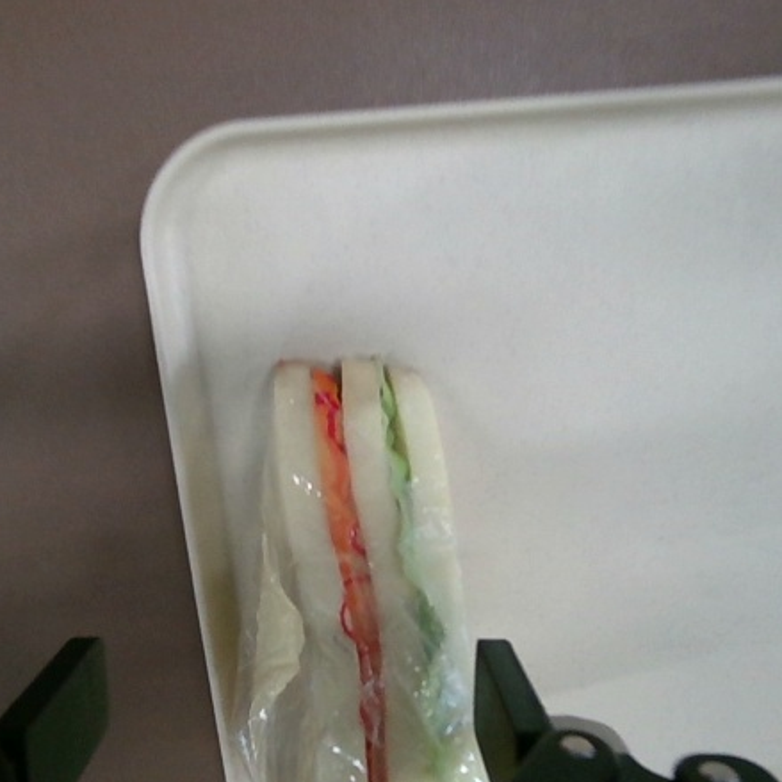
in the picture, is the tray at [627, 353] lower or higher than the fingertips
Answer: The tray at [627, 353] is higher in the picture.
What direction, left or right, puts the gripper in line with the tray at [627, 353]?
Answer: I'm going with right.
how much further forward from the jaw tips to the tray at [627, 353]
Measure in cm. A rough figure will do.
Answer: The tray at [627, 353] is 7 cm ahead.
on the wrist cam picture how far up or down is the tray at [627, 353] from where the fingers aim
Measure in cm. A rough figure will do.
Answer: Jog 7 cm up.
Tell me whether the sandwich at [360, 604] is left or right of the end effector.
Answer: Right, that's it.
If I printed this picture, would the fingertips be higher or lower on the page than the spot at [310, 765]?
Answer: The fingertips are higher in the picture.
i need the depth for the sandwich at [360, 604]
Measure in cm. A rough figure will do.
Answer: About 18 cm from the camera.
